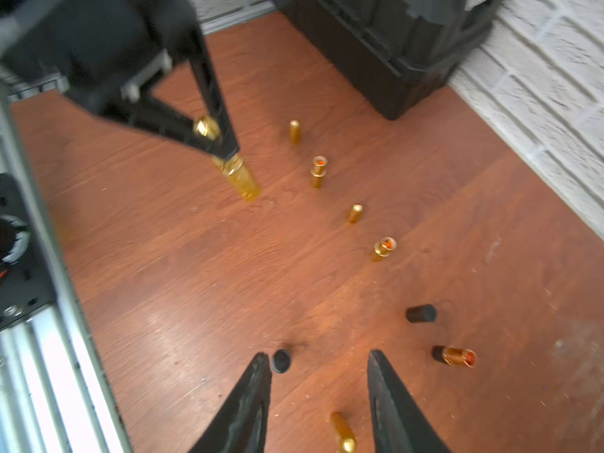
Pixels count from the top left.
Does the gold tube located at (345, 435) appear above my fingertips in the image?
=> No.
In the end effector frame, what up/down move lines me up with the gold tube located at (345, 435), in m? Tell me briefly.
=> Offset is 0.198m down.
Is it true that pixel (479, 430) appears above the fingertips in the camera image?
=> No.
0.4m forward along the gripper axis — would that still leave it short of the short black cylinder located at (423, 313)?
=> No.
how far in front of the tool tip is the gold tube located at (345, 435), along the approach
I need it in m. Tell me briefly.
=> About 0.074m along the axis.
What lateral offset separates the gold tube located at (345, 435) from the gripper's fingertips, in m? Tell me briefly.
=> My estimate is 0.021m to the right.
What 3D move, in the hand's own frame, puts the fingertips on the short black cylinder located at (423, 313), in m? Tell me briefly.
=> You'd move 0.121m to the right, 0.144m down and 0.171m forward.
